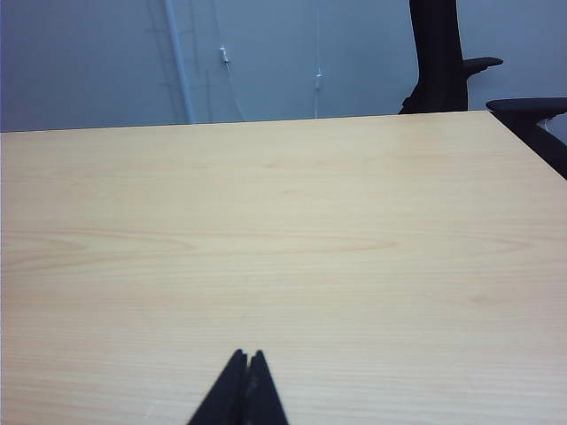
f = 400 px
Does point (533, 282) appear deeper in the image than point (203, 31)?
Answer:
nope
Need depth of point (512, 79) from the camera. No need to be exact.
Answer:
~1.7 metres
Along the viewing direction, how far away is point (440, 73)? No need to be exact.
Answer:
~1.3 metres
